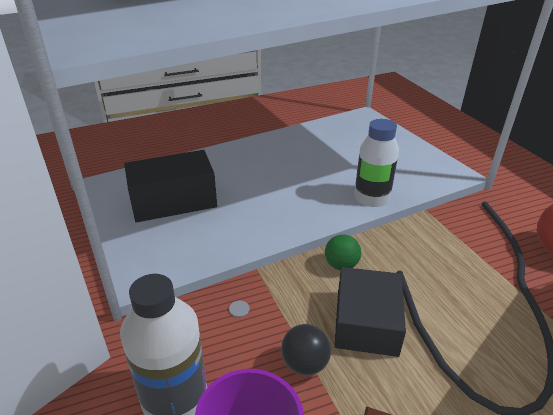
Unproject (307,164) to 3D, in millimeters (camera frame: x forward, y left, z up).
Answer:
(676, -42, 60)

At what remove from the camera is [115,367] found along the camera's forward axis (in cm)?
41.7

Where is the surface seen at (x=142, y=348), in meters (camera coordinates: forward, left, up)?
(0.320, 0.092, -0.097)

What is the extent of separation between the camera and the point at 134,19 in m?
0.416

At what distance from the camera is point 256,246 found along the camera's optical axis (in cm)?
53.3

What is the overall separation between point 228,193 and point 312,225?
0.123 m

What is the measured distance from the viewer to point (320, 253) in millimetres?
544

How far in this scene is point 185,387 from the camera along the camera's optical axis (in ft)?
1.151

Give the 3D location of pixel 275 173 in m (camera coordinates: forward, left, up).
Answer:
(0.656, 0.003, 0.046)

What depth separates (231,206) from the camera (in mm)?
594

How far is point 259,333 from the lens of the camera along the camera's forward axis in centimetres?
45.1

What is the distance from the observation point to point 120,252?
1.714 feet

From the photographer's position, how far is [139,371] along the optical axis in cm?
33.3
